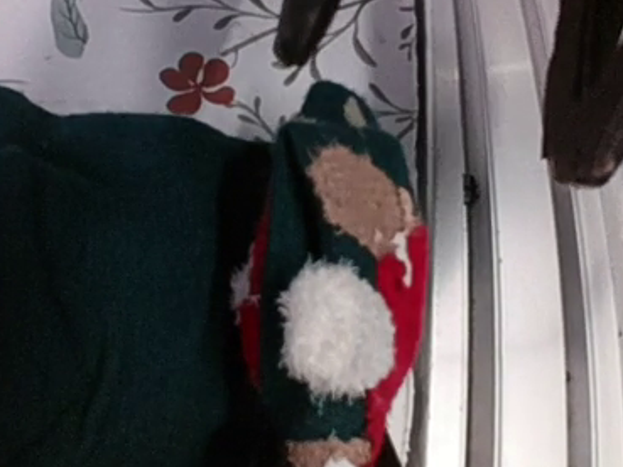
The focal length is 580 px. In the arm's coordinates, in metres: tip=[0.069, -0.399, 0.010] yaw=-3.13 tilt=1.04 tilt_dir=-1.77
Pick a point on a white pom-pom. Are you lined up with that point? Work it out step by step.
White pom-pom: at (336, 317)
Going straight down, the gripper lands at: (310, 443)
Offset right in the picture ≈ -0.009 m, after correcting for the viewing angle (in raw pixels, the point is right of the landing spot)
Offset up in the picture ≈ 0.015 m
Picture right, in the arm's axes = (cos(yaw), sin(yaw)) = (cos(-3.13), sin(-3.13)) = (-1.000, -0.012)
Picture up, in the arm's axes = (-sin(yaw), cos(yaw)) = (0.012, -1.000)
Move = offset right · picture right + offset up · picture up = -0.009 · (-1.000, -0.012) + 0.015 · (0.012, -1.000) = (0.009, -0.015) m
Target = tip + move = (0.069, -0.399) + (0.009, -0.015) = (0.078, -0.414) m
Length of the move = √(0.009² + (-0.015)²) = 0.017 m
Lined up (within 0.02 m)? 0.017 < 0.02, so yes
